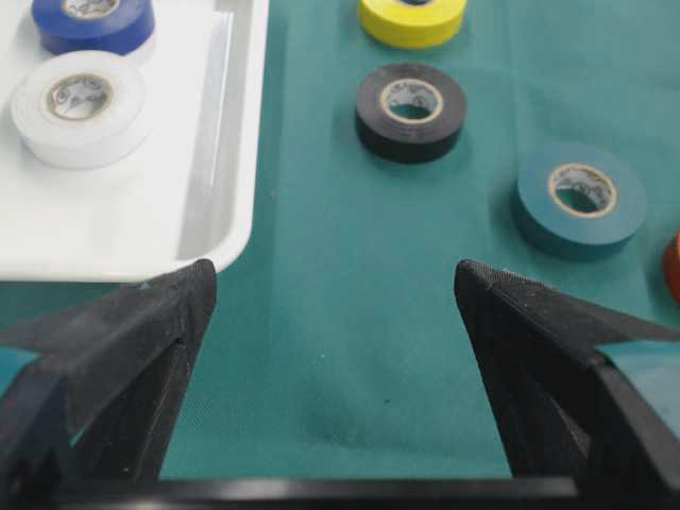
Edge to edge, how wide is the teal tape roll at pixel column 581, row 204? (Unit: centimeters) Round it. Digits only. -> 7
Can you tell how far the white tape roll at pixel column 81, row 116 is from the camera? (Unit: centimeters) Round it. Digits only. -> 40
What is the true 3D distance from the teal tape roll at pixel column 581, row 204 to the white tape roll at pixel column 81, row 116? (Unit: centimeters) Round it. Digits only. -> 30
